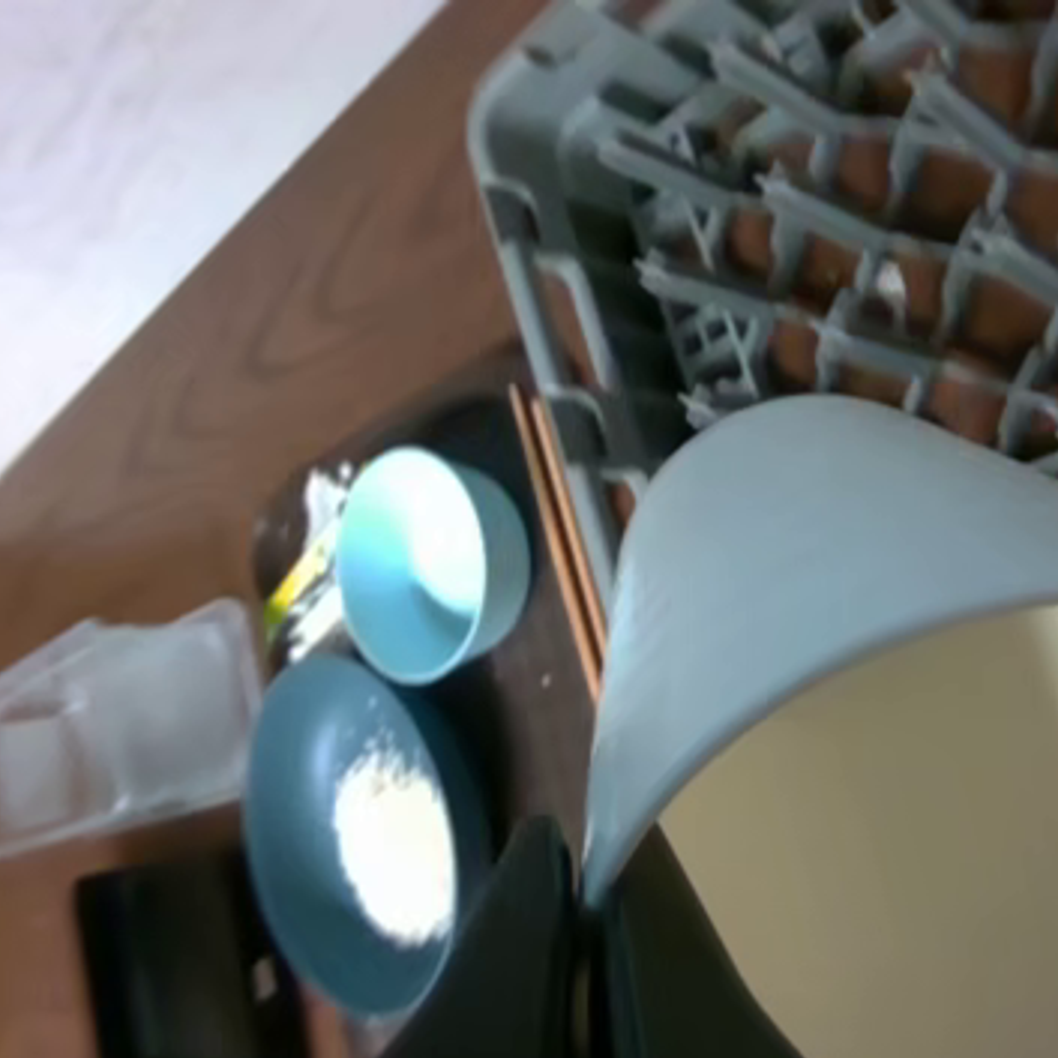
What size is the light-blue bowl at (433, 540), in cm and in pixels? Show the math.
True size ≈ 11.9 cm
Edges: (433, 454), (433, 681)
Size in pixels = 681 - 454 = 227 px
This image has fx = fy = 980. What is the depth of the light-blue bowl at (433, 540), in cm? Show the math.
Depth = focal length × true size / size in pixels = 980 × 11.9 / 227 = 51.4 cm
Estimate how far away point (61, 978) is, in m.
0.942
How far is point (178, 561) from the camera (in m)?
0.773
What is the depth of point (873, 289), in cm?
37.9
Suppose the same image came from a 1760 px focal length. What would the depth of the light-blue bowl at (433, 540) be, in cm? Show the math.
Depth = focal length × true size / size in pixels = 1760 × 11.9 / 227 = 92.3 cm
